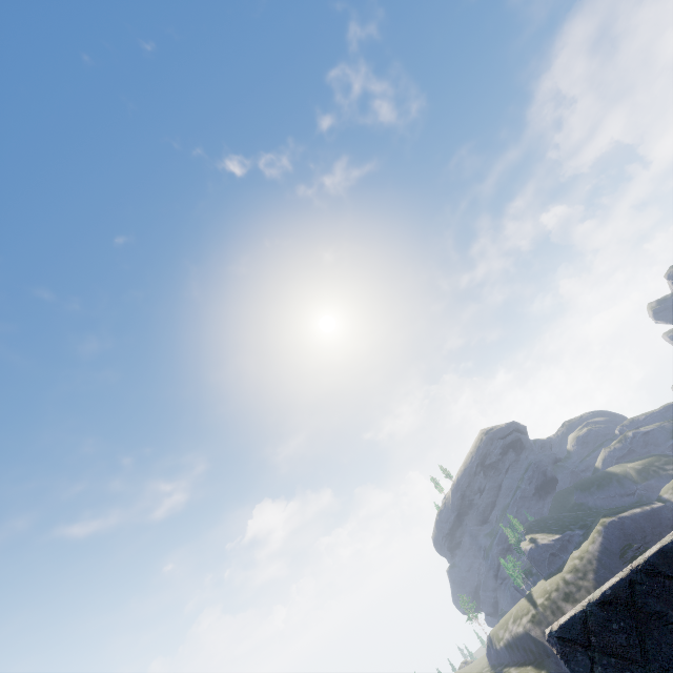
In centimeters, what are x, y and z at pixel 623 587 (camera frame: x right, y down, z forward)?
(188, 164, 221)

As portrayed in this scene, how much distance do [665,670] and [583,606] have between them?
429 mm

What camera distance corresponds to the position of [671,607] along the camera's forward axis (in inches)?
81.9

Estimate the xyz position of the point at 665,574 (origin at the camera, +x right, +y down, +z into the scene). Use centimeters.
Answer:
(209, 151, 214)

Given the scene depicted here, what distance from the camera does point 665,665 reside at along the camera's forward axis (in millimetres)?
2012

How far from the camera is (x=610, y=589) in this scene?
7.34ft

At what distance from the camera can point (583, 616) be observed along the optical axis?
224cm

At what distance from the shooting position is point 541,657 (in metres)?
79.3

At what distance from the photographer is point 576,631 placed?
2.23 metres

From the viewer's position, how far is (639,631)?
6.91ft

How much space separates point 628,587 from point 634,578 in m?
0.07

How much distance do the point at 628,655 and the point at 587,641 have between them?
206mm

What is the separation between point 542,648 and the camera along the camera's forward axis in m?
79.2

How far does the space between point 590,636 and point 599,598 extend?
24 centimetres

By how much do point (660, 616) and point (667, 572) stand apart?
0.85ft

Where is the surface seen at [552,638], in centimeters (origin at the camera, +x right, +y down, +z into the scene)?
(146, 204, 228)

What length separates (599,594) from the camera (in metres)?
2.26
